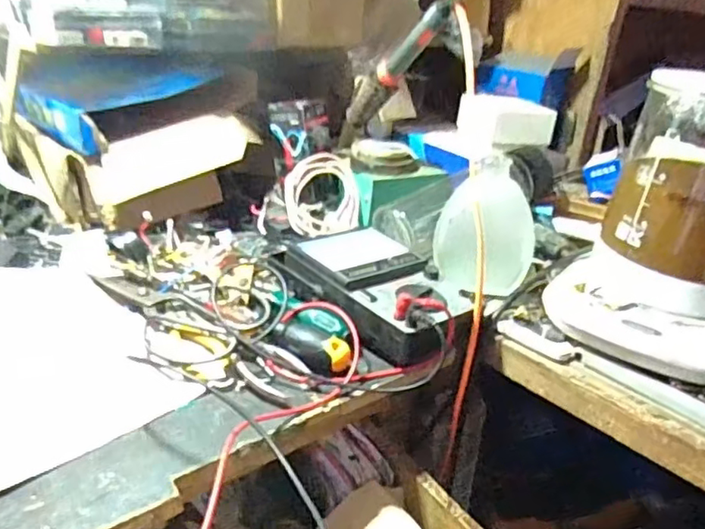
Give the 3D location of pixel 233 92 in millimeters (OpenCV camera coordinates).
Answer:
(-145, -208, 752)

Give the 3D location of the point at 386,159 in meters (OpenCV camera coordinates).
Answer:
(0.039, -0.119, 0.697)

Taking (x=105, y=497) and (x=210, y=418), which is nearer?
(x=105, y=497)

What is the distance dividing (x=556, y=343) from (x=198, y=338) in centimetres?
30.7

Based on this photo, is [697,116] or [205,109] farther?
[205,109]

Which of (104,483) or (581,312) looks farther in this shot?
(581,312)

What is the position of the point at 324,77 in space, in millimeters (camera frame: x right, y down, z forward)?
(-36, -238, 794)

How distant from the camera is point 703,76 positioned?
0.519 metres

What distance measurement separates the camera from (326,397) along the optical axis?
0.472m

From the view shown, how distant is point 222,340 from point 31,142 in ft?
1.362

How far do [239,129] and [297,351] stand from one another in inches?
12.76

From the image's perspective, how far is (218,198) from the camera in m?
0.708

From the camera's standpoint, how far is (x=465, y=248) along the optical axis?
1.918 feet

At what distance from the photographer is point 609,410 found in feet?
1.571

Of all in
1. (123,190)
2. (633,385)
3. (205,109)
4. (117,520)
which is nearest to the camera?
(117,520)

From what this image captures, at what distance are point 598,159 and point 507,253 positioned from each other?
25.9cm

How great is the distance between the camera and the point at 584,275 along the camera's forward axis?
568 millimetres

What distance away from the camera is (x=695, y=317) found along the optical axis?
530mm

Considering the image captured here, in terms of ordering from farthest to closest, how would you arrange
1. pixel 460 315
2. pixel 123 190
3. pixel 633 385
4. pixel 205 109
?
pixel 205 109, pixel 123 190, pixel 460 315, pixel 633 385

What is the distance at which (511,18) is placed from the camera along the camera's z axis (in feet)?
3.561

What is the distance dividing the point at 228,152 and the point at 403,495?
0.416 m

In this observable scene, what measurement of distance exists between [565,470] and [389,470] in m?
0.377

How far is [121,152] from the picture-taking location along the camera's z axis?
65.0 centimetres
